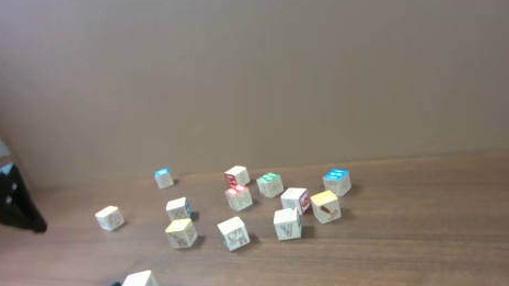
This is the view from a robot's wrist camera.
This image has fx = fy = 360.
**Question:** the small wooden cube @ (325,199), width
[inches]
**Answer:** 1.4 inches

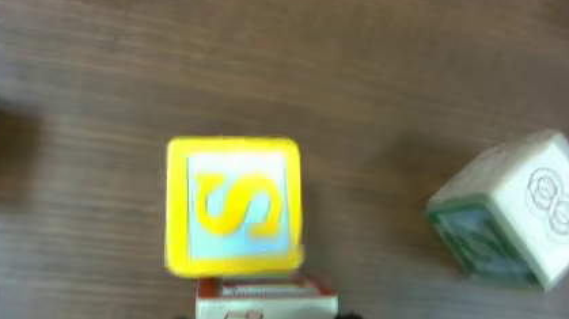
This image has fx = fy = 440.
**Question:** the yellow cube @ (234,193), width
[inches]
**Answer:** 1.2 inches

